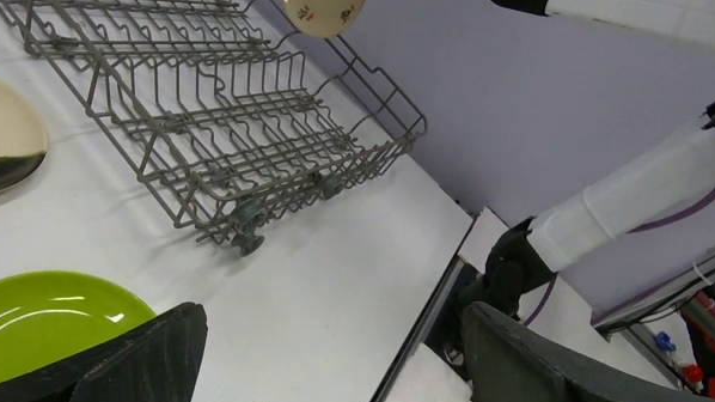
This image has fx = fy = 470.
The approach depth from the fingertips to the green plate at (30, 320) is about 86 mm.
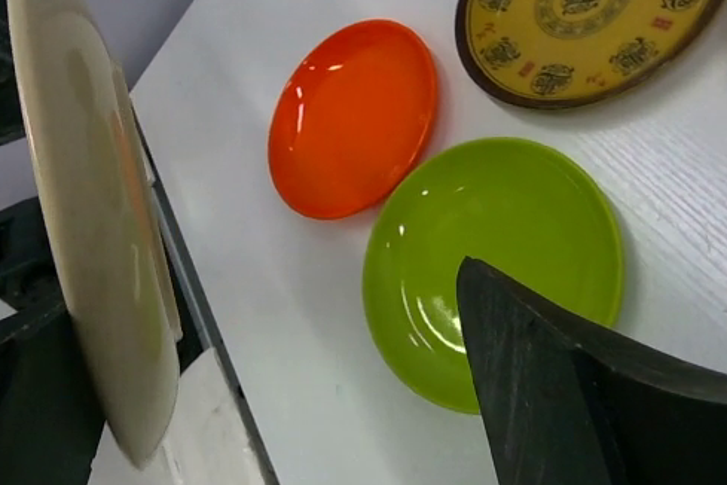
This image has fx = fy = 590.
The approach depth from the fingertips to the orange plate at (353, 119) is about 237 mm.
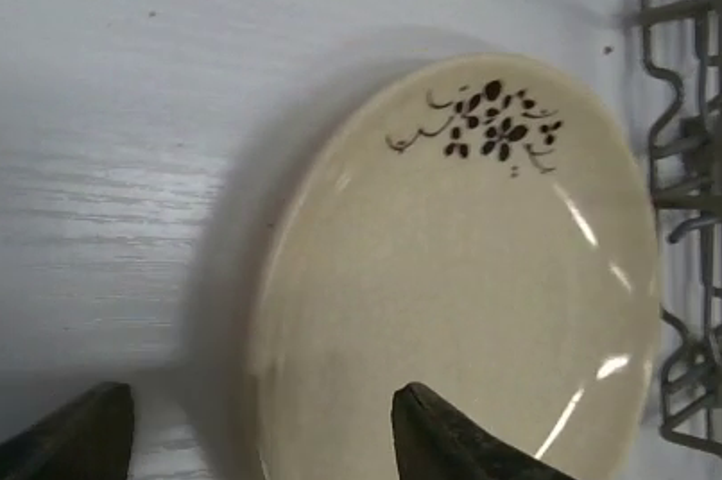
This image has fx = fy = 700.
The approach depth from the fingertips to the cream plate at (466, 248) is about 58 mm.
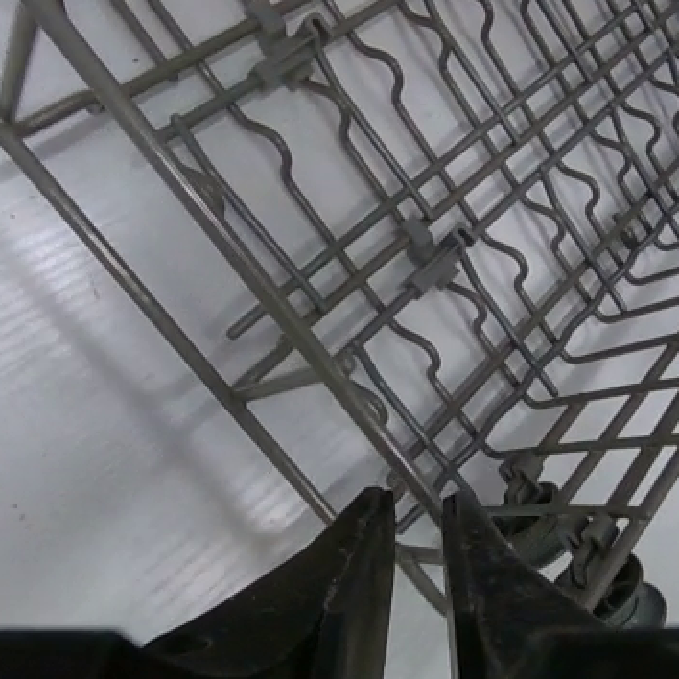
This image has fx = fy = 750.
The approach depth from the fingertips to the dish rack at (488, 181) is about 177 mm.
